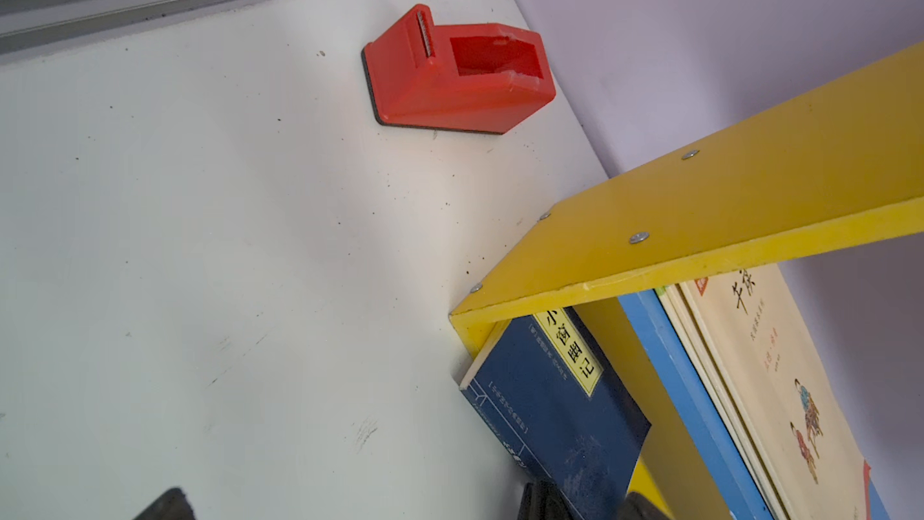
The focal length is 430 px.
Input: If I drag the navy book seen at (541, 383) straight toward the cream book seen at (735, 315), which way does it move in the image, right or left?
a. right
b. left
Output: a.
Input: On a round trip from its current spot to the navy book seen at (541, 383) and back, does the gripper's outbound leg head left in the camera view?
a. no
b. yes
Output: a.
Input: If the gripper must move toward the cream book seen at (735, 315), should it shift left or right in this view?
a. left
b. right
Output: b.
